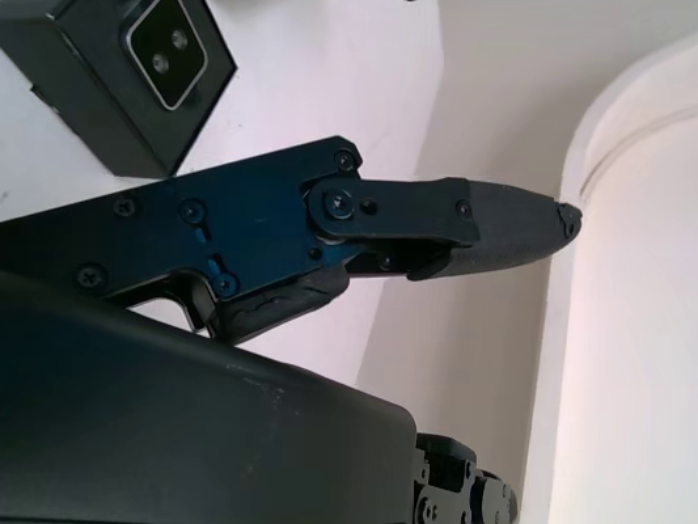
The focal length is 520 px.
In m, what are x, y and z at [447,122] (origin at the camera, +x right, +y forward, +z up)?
(0.168, 0.879, 0.237)

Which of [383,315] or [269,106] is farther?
[383,315]

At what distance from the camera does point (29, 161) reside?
228 mm

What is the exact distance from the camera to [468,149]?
0.843 m

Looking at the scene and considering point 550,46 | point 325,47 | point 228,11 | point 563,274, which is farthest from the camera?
point 550,46

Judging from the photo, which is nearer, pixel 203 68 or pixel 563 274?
pixel 203 68

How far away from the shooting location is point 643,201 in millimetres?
709

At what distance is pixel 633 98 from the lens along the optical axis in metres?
0.757

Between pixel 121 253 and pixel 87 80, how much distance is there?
0.163 m

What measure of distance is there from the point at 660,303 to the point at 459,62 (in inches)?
22.16

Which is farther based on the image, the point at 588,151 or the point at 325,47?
the point at 588,151

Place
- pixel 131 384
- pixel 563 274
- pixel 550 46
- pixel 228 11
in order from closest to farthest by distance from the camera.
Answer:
pixel 131 384
pixel 228 11
pixel 563 274
pixel 550 46

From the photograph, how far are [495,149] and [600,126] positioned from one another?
0.527 ft

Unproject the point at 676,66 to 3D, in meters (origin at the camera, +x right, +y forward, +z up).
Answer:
(0.476, 0.729, 0.285)

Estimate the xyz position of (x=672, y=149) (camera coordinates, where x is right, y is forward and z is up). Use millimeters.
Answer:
(480, 741, 167)

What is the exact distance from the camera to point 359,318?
25.66 inches

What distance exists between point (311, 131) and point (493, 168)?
443mm

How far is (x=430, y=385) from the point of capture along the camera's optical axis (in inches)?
25.65

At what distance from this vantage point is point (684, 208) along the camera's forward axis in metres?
0.685

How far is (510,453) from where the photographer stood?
1.906 feet

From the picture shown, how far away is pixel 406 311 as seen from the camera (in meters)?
0.713

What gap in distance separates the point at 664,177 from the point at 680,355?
0.276 meters

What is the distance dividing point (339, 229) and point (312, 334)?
43.5 centimetres
